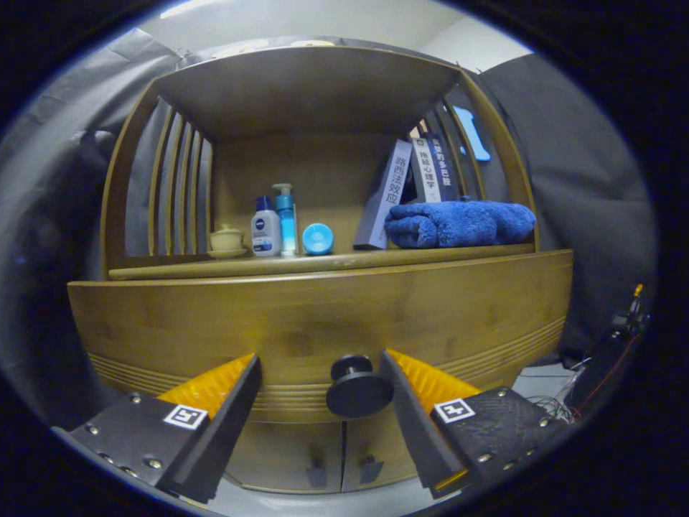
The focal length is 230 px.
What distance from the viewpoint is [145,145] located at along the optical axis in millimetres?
468

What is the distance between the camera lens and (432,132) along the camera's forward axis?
1.406ft

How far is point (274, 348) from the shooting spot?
0.133 m

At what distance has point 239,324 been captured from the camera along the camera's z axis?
0.425 ft

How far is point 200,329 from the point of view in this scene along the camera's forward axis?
0.412 feet

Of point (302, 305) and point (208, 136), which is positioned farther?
point (208, 136)

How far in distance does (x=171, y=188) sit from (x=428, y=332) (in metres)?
0.441

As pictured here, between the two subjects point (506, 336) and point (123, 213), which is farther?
point (123, 213)

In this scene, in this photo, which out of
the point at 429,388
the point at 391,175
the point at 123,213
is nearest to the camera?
the point at 429,388

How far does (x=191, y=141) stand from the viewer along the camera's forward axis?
362 millimetres

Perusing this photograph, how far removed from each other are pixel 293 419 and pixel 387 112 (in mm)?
640

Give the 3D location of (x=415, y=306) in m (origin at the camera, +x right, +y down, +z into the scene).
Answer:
(0.047, 0.035, 0.145)

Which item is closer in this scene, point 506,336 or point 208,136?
point 506,336

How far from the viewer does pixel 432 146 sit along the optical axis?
1.320 ft

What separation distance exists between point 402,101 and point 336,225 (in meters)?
0.382

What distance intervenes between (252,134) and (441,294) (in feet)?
1.985

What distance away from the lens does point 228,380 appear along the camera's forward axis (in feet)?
0.320

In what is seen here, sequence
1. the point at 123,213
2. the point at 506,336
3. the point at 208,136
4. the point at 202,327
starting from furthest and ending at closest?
the point at 208,136
the point at 123,213
the point at 506,336
the point at 202,327

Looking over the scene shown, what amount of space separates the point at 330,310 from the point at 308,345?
2.9cm

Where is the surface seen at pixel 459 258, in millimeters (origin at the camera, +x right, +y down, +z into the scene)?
(114, -1, 212)

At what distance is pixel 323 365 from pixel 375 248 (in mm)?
300

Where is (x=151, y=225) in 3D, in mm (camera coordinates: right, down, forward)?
(-288, -63, 263)

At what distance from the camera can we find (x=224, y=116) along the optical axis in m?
0.380
